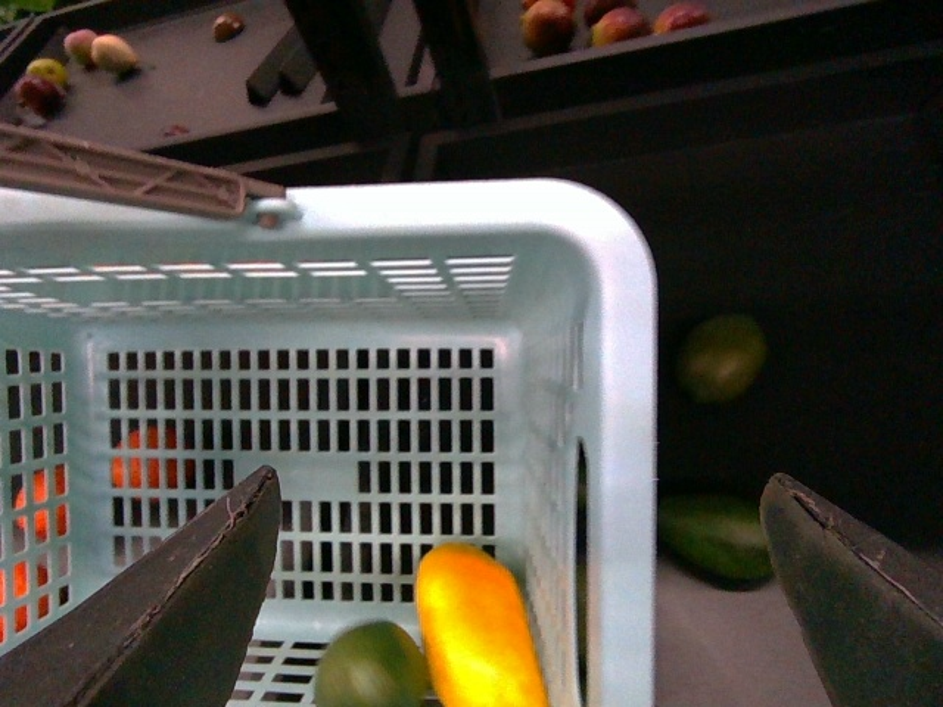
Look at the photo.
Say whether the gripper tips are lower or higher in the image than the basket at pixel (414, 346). Lower.
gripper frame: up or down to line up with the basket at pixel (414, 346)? Down.
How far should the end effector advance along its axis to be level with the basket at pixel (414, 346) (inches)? Approx. 10.8 in.
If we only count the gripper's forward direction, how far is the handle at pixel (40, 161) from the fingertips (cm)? Approx. 6.9 cm.
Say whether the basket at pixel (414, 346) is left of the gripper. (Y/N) Y.
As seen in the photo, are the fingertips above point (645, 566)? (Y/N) Y.
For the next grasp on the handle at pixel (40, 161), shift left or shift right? Left.
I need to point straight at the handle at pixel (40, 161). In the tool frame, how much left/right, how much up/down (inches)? Left 4.4 in, then up 1.6 in.
